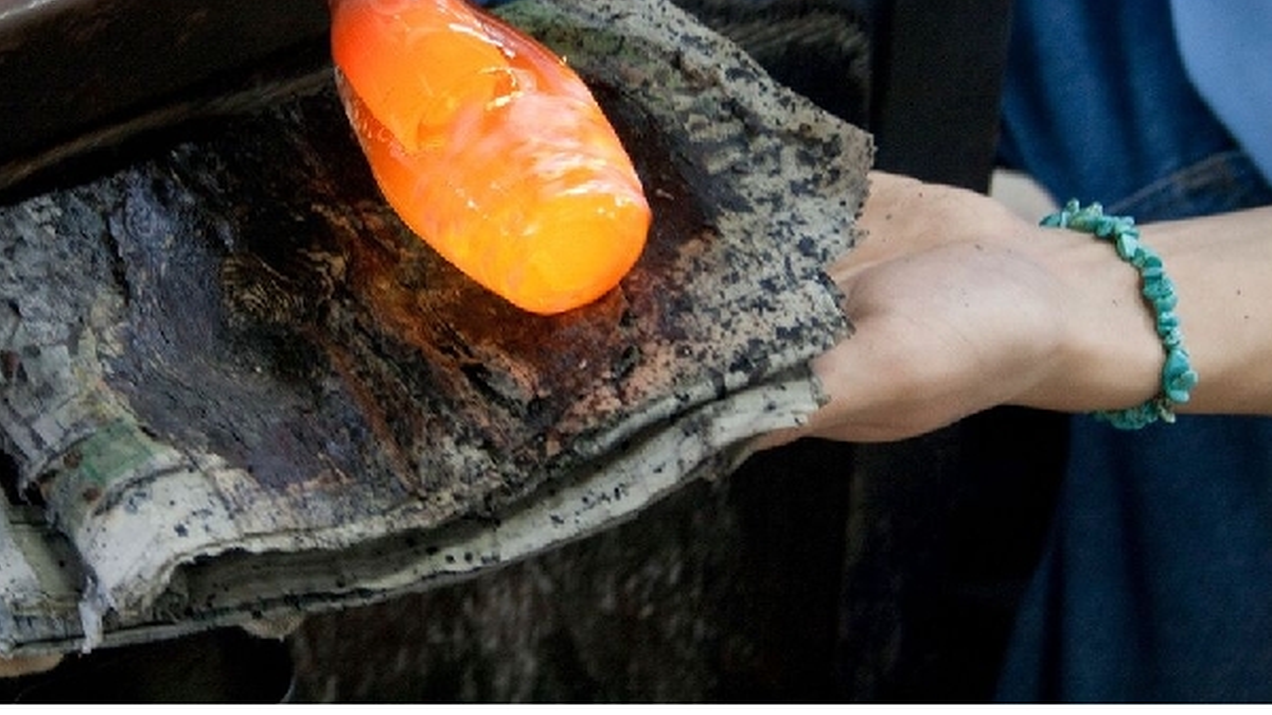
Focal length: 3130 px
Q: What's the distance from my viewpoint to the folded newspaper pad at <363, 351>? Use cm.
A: 82.5 cm
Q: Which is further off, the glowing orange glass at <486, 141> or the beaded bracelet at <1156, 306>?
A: the beaded bracelet
